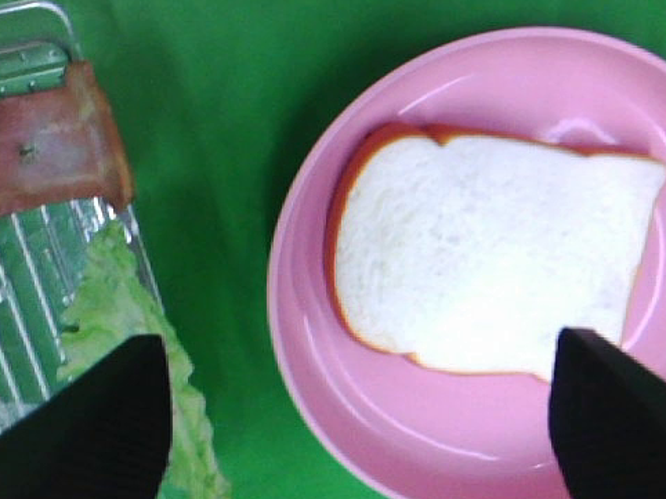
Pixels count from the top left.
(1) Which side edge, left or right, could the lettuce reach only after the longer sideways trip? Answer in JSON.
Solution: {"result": "right"}
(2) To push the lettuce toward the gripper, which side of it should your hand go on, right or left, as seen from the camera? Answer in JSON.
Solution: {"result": "left"}
